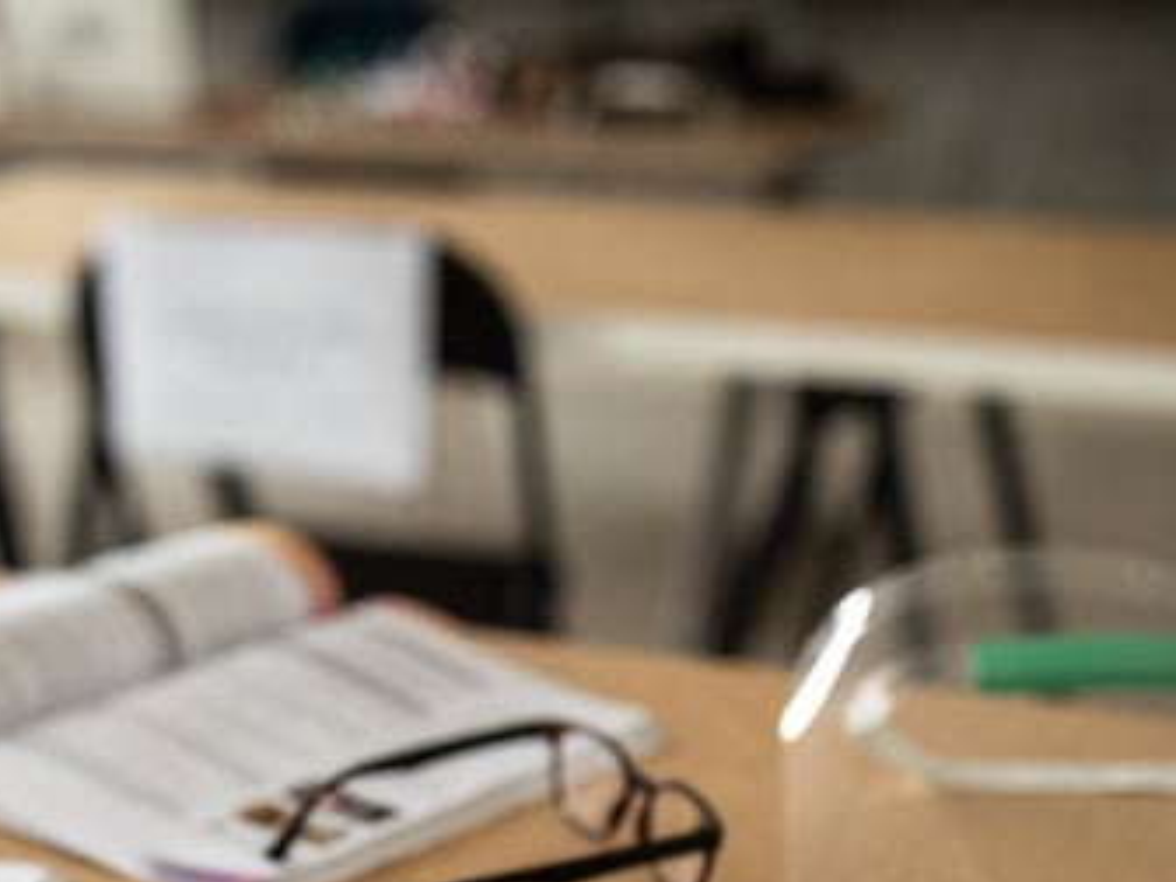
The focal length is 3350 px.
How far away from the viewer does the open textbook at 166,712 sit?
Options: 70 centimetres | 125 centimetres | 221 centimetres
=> 125 centimetres
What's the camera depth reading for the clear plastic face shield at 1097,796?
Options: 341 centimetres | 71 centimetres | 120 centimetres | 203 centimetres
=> 120 centimetres
